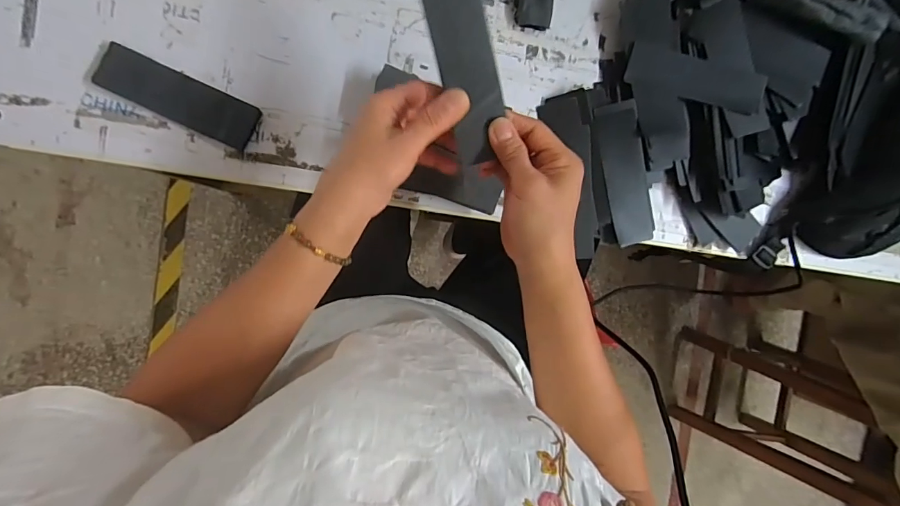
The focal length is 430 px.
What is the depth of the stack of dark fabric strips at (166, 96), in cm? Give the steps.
Opposite edges: (99, 61), (254, 132)
Real span ≈ 17.0 cm
Span in the image = √((254 − 99)² + (132 − 61)²) = 170 px
Depth = focal length × real span ÷ span in the image = 430 × 17.0 ÷ 170 = 43.0 cm
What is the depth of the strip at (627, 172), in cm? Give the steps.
Opposite edges: (611, 103), (635, 243)
Real span ≈ 16.2 cm
Span in the image = √((635 − 611)² + (243 − 103)²) = 142 px
Depth = focal length × real span ÷ span in the image = 430 × 16.2 ÷ 142 = 49.1 cm
